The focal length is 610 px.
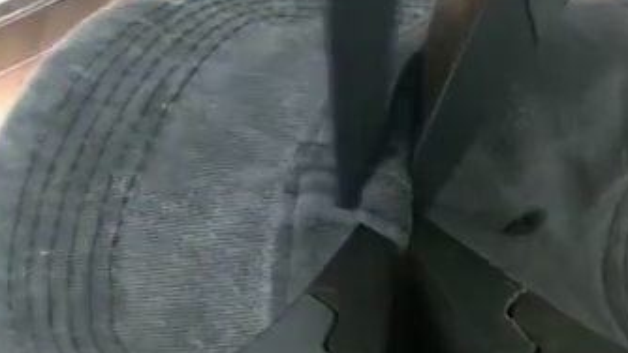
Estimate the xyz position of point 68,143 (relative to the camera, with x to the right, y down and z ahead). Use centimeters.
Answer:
(-4.8, -0.7, 12.1)

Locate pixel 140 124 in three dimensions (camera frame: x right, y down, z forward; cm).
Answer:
(-3.4, -1.0, 12.2)

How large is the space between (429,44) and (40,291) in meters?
0.087

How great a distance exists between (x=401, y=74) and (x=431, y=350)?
50mm

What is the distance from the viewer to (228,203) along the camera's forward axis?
11.7cm

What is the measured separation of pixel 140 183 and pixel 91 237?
0.014 metres

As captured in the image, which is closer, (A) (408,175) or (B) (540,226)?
(A) (408,175)

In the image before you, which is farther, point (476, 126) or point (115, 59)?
point (115, 59)

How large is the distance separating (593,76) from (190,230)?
0.089m

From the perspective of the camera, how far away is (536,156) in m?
0.124

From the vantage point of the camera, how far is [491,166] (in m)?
0.121

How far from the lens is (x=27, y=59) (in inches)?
9.01

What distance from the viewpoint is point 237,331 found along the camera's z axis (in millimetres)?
114

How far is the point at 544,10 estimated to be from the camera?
8.9cm

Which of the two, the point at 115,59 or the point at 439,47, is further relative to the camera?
the point at 115,59

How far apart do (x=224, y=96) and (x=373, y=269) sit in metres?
0.054

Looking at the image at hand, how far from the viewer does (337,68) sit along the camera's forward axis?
9.4 cm

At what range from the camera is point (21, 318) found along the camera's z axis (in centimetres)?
12.0

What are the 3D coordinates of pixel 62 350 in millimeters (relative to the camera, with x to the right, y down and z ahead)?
(-48, 33, 120)

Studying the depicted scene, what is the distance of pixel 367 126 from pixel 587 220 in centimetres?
6.3

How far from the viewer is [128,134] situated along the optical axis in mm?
122
